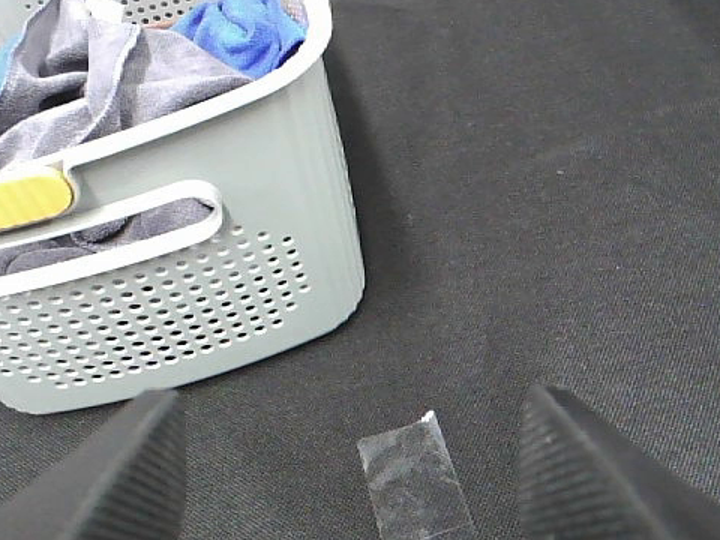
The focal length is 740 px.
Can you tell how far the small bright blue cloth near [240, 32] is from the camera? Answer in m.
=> Depth: 0.506 meters.
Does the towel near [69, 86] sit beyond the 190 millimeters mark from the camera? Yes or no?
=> Yes
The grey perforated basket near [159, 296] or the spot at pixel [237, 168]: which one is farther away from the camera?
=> the grey perforated basket near [159, 296]
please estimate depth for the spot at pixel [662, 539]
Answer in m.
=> Somewhere near 0.077 meters.
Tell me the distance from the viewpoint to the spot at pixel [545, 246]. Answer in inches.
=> About 18.3 inches from the camera.
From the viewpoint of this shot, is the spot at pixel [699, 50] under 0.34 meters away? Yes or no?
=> No
